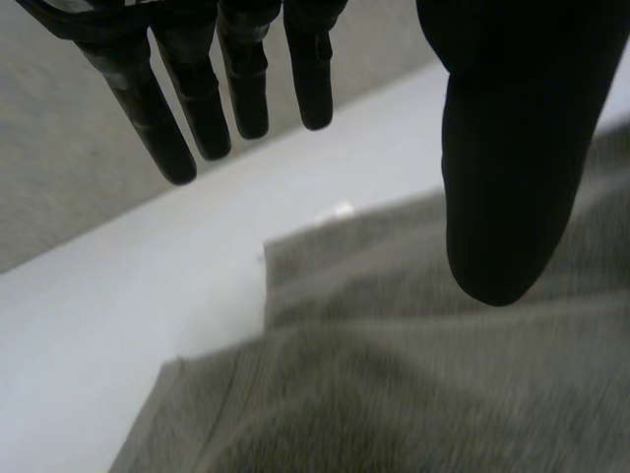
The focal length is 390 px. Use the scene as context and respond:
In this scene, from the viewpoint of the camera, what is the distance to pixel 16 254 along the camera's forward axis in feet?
1.852

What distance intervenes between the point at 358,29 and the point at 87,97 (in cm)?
47.9

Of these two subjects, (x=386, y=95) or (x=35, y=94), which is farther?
(x=386, y=95)

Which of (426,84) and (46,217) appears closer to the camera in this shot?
(46,217)

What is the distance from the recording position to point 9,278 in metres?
0.535

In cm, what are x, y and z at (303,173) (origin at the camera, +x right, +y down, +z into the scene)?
(-1.8, -9.5, 55.7)

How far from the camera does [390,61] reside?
2.532 feet

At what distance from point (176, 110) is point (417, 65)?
0.504m

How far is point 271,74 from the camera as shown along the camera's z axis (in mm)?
666

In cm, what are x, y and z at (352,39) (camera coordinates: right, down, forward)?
(6.9, -37.3, 71.8)

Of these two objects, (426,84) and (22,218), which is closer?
(22,218)

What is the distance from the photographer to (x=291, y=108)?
2.307 ft

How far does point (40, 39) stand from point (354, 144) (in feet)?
1.465

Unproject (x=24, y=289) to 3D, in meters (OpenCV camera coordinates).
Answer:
(-0.378, 0.064, 0.496)

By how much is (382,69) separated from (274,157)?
1.038 ft

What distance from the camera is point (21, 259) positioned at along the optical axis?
1.867 ft

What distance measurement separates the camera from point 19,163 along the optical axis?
0.534m

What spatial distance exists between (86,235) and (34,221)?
69 mm

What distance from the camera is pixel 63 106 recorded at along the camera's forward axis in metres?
0.538

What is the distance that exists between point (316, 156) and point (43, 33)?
0.397 metres

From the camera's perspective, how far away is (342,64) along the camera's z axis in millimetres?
724
